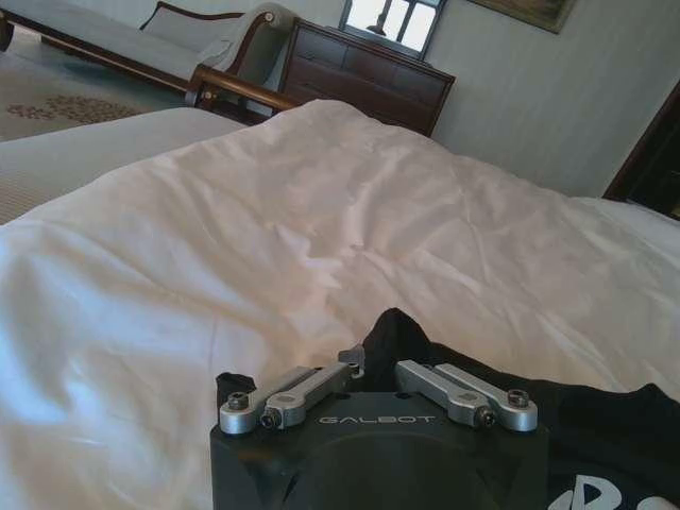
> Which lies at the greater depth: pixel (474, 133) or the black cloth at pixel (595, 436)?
pixel (474, 133)
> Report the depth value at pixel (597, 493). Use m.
0.256m
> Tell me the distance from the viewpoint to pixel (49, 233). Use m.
0.295m
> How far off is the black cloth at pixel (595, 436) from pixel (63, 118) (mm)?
2683mm
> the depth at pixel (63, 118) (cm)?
220.8cm
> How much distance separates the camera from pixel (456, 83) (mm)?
3198mm
